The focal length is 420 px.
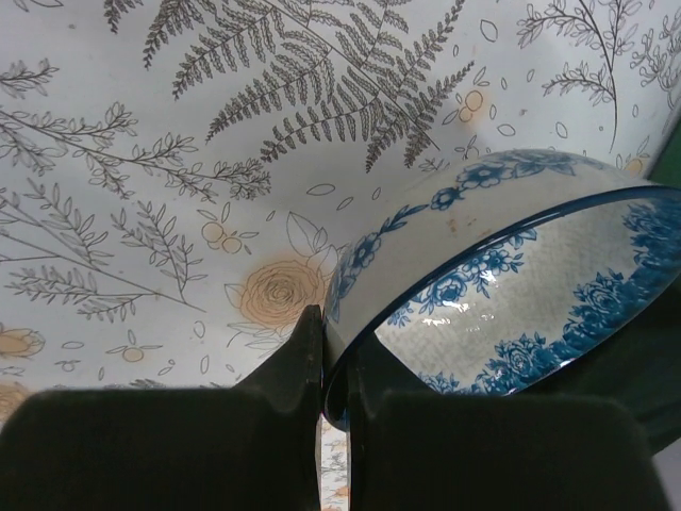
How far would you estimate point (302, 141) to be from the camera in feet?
0.55

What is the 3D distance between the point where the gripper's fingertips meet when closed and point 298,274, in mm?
57

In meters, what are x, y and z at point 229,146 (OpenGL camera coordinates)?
(-0.043, 0.044, -0.159)

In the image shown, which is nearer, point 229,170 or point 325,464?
point 229,170

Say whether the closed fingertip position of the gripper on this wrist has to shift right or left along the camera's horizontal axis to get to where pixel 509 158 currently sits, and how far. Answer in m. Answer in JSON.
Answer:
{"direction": "right", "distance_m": 0.044}

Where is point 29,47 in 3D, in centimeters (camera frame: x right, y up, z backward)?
(-9.5, 6.5, -12.6)

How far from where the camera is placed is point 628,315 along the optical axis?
0.15m

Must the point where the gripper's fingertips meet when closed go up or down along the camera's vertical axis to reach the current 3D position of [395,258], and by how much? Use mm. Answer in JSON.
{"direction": "up", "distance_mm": 20}

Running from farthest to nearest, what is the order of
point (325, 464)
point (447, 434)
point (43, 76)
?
1. point (325, 464)
2. point (43, 76)
3. point (447, 434)

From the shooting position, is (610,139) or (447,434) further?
(610,139)

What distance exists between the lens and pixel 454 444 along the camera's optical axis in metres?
0.03

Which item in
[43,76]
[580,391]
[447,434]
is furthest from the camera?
[580,391]

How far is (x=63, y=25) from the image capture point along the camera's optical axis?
0.12 m

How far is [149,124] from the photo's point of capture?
14.7cm

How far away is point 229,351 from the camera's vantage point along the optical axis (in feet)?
0.71

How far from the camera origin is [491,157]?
0.11m

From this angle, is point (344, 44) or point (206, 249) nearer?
point (344, 44)

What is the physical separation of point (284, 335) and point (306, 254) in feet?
0.17

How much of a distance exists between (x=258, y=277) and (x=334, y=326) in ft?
0.32

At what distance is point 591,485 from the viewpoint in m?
0.03

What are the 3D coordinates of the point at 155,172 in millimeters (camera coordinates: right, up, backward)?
(-70, 33, -157)

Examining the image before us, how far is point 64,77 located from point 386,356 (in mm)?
133

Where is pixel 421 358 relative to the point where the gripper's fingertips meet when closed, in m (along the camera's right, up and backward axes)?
(0.033, -0.019, -0.014)

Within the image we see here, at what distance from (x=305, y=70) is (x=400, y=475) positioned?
0.15 meters

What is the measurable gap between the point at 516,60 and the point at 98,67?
159mm

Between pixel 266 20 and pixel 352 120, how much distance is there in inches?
1.88

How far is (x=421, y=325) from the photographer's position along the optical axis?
6.48 inches
